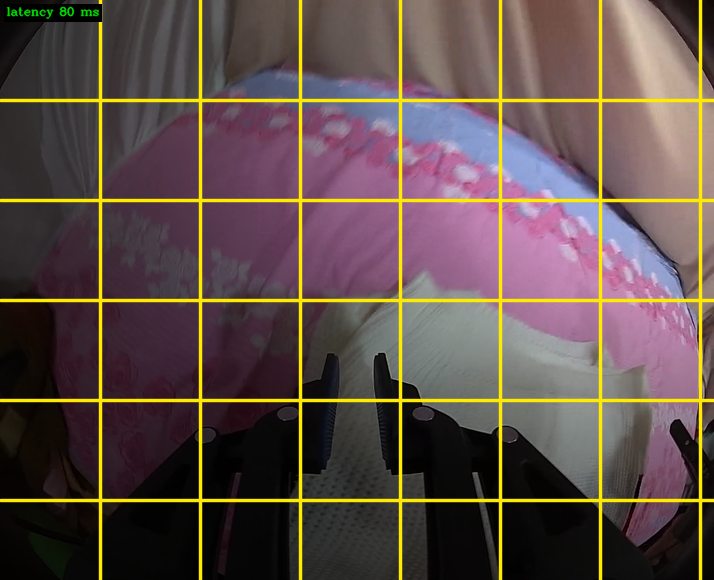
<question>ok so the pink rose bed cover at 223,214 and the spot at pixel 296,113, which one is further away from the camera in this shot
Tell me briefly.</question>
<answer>the spot at pixel 296,113</answer>
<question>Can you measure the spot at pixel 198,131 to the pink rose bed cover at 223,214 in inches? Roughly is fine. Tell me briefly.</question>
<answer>Estimated: 9 inches.</answer>
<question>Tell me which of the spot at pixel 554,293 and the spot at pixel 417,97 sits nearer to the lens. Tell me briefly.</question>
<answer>The spot at pixel 554,293 is the nearer one.</answer>
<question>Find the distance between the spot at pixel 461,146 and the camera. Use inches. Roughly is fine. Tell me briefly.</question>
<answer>The spot at pixel 461,146 sits about 15 inches away.</answer>
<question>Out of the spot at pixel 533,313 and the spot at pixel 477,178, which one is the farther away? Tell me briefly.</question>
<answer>The more distant is the spot at pixel 477,178.</answer>
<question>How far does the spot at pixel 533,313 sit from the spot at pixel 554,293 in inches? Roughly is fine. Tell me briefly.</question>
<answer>Estimated: 2 inches.</answer>
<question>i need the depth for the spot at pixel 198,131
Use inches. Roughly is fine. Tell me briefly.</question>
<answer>Maybe 13 inches.</answer>
